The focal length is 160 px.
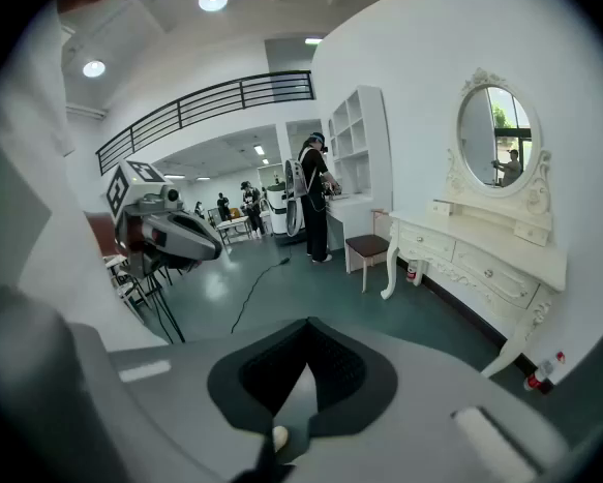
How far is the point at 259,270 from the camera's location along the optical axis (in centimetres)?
221.9

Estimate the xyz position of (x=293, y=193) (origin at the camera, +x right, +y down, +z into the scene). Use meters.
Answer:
(-0.094, -0.530, 1.702)

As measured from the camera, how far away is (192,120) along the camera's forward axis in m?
2.647

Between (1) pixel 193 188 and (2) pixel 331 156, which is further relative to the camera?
(1) pixel 193 188

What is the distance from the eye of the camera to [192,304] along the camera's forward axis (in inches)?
66.87

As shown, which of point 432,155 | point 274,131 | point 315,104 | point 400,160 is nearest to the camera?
point 432,155

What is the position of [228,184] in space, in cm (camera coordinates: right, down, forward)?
(-222.6, -172.5, 438.9)

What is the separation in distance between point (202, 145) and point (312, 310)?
4175mm

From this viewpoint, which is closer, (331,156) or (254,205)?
(331,156)

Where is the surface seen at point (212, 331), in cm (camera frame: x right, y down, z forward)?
(-86.6, 85.7, 127.1)

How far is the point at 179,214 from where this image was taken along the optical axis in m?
0.187

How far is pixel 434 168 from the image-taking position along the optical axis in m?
0.914

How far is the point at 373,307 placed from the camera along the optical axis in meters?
1.214

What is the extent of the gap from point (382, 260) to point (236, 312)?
1.775 m

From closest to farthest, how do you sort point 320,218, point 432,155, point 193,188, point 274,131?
point 432,155
point 320,218
point 274,131
point 193,188

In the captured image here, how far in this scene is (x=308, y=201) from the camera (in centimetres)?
175.5

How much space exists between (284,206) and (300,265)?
1130 millimetres

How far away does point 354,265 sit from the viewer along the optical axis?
68.40 inches

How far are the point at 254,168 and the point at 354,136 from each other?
366.1 cm

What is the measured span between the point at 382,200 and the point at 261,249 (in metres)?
2.228

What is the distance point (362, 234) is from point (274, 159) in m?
3.910

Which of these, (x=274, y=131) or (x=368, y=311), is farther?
(x=274, y=131)

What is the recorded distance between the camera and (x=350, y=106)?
132.2 cm
